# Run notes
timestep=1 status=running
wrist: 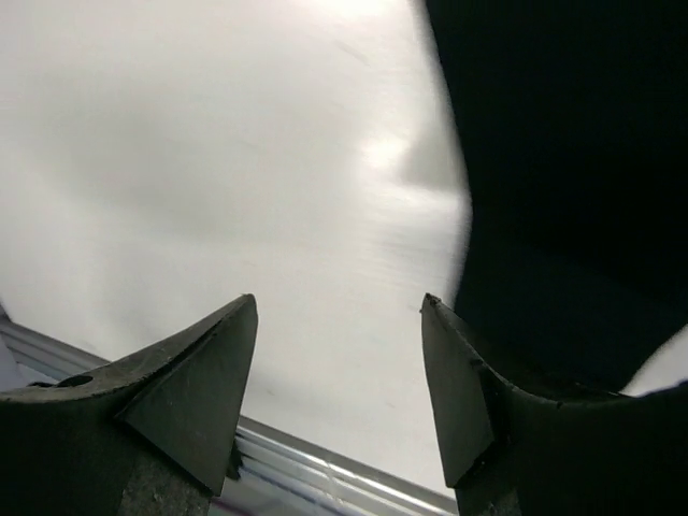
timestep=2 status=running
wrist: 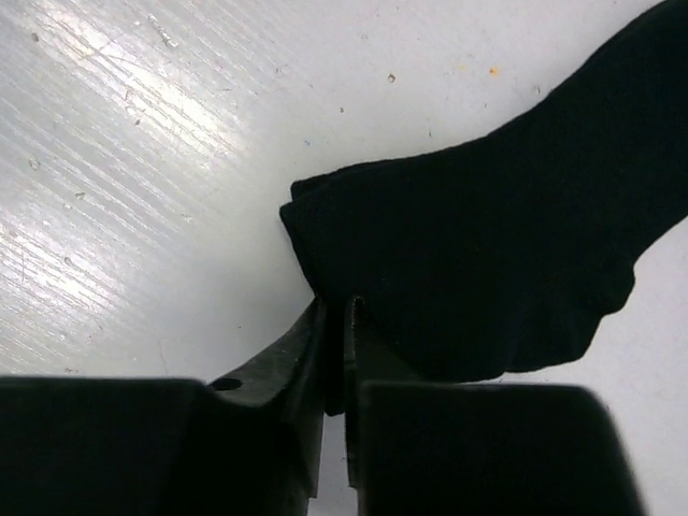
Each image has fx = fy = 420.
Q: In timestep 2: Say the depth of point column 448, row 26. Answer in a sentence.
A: From the lens, point column 448, row 26 is about 158 millimetres away.
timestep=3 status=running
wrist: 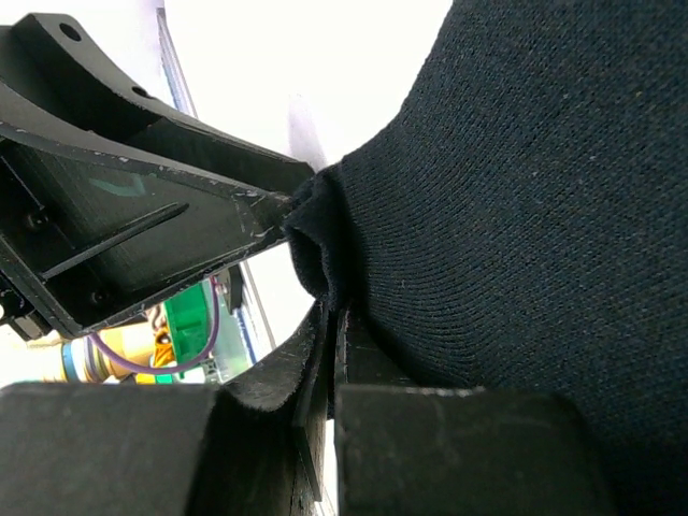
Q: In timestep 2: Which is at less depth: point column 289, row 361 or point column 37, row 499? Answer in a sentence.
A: Of point column 289, row 361 and point column 37, row 499, the one in front from the camera's view is point column 37, row 499.
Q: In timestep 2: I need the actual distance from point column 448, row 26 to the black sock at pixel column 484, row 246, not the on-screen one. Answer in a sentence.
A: Between point column 448, row 26 and the black sock at pixel column 484, row 246, the distance is 85 millimetres.
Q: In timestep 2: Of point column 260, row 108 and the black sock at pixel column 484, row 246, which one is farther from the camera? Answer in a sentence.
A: Of the black sock at pixel column 484, row 246 and point column 260, row 108, the more remote from the camera is the black sock at pixel column 484, row 246.
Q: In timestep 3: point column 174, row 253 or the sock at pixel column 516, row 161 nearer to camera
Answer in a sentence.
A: Comparing how far point column 174, row 253 and the sock at pixel column 516, row 161 are from the camera, the nearer is the sock at pixel column 516, row 161.
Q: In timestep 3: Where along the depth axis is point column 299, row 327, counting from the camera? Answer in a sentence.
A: Looking through the camera, point column 299, row 327 is about 110 millimetres away.
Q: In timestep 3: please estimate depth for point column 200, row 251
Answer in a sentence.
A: Point column 200, row 251 appears at a camera distance of 133 millimetres.
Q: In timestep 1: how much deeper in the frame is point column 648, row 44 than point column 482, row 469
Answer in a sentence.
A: Compared with point column 482, row 469, point column 648, row 44 is farther from the lens by 49 millimetres.
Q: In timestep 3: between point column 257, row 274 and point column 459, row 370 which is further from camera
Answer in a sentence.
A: Ranking point column 257, row 274 and point column 459, row 370 by depth, the farther comes out as point column 257, row 274.
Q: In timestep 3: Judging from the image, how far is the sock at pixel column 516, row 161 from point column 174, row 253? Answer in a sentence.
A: The distance separating the sock at pixel column 516, row 161 and point column 174, row 253 is roughly 106 millimetres.
